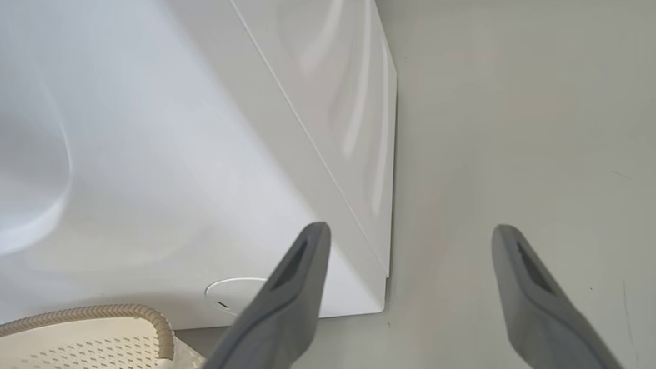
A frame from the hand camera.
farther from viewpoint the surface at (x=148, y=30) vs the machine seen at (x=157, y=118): machine seen at (x=157, y=118)
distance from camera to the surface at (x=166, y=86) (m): 0.190
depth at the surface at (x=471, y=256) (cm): 38.0
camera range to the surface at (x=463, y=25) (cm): 58.7
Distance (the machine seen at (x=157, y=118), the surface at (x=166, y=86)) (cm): 2.3
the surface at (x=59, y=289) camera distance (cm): 40.1
